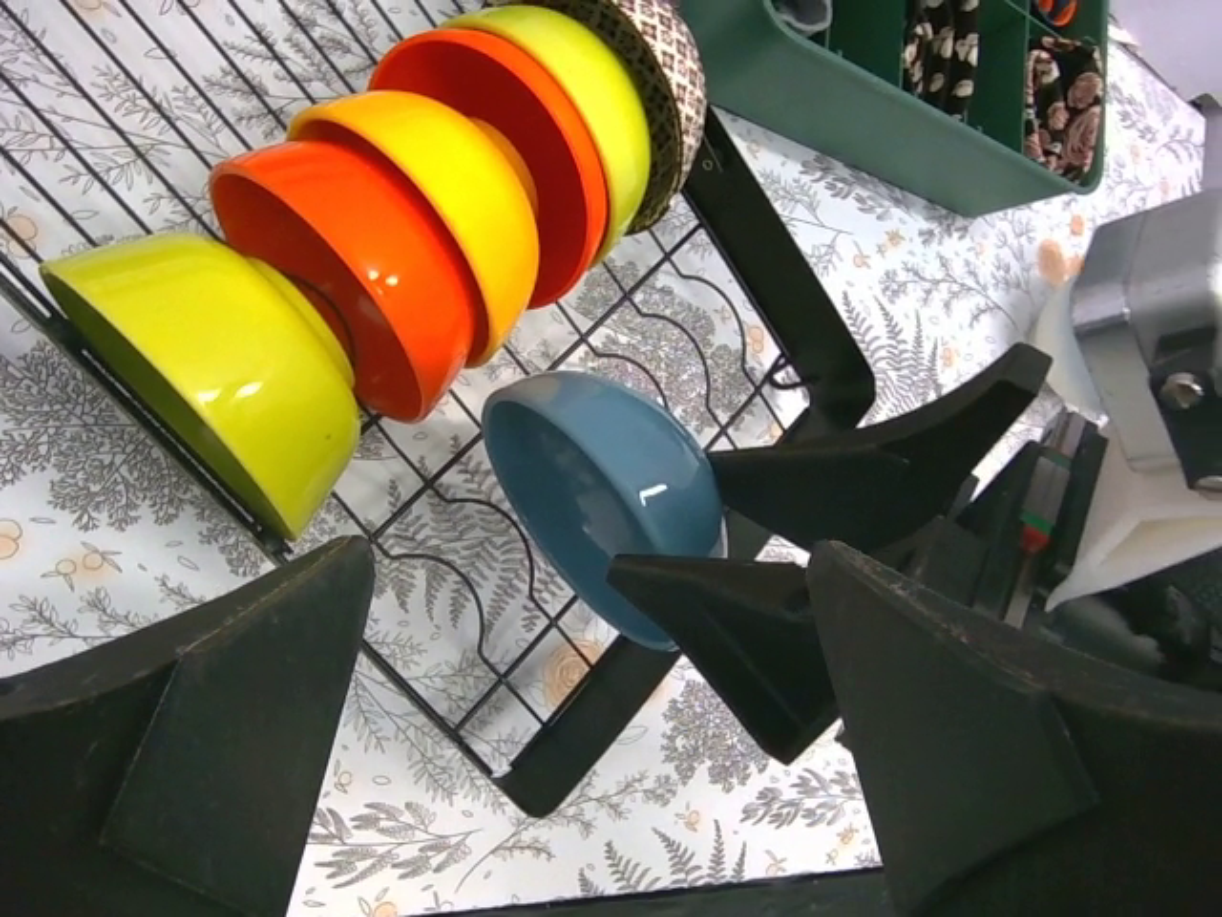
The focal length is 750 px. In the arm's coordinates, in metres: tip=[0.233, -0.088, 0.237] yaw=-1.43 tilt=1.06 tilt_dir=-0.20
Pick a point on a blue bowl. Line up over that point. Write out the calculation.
Blue bowl: pixel (638, 505)
Where the gripper would land: (344, 538)
Error right in the picture: about 0.053 m
Error up in the picture: about 0.013 m
Picture right, in the arm's axes = (cos(yaw), sin(yaw)) = (cos(-1.43), sin(-1.43)) = (0.140, -0.990)
Picture up, in the arm's axes = (-sin(yaw), cos(yaw)) = (0.990, 0.140)
Move = error right * picture right + error up * picture up = 0.053 * (0.140, -0.990) + 0.013 * (0.990, 0.140) = (0.020, -0.051) m
Target = tip + move = (0.233, -0.088) + (0.020, -0.051) = (0.253, -0.139) m
Distance to move = sqrt(0.020^2 + (-0.051)^2) = 0.055 m
Lined up already (within 0.02 m)? 0.055 >= 0.02, so no
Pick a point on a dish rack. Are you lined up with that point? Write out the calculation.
Dish rack: pixel (319, 46)
Where the gripper would land: (344, 538)
Error right in the picture: about -0.022 m
Error up in the picture: about 0.222 m
Picture right, in the arm's axes = (cos(yaw), sin(yaw)) = (cos(-1.43), sin(-1.43)) = (0.140, -0.990)
Picture up, in the arm's axes = (-sin(yaw), cos(yaw)) = (0.990, 0.140)
Move = error right * picture right + error up * picture up = -0.022 * (0.140, -0.990) + 0.222 * (0.990, 0.140) = (0.217, 0.053) m
Target = tip + move = (0.233, -0.088) + (0.217, 0.053) = (0.450, -0.035) m
Distance to move = sqrt(0.217^2 + 0.053^2) = 0.223 m
Lined up (within 0.02 m)? 0.223 >= 0.02, so no
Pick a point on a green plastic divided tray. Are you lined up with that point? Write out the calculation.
Green plastic divided tray: pixel (825, 90)
Where the gripper would land: (344, 538)
Error right in the picture: about 0.232 m
Error up in the picture: about 0.248 m
Picture right, in the arm's axes = (cos(yaw), sin(yaw)) = (cos(-1.43), sin(-1.43)) = (0.140, -0.990)
Picture up, in the arm's axes = (-sin(yaw), cos(yaw)) = (0.990, 0.140)
Move = error right * picture right + error up * picture up = 0.232 * (0.140, -0.990) + 0.248 * (0.990, 0.140) = (0.278, -0.195) m
Target = tip + move = (0.233, -0.088) + (0.278, -0.195) = (0.511, -0.283) m
Distance to move = sqrt(0.278^2 + (-0.195)^2) = 0.340 m
Lined up (within 0.02 m)? 0.340 >= 0.02, so no
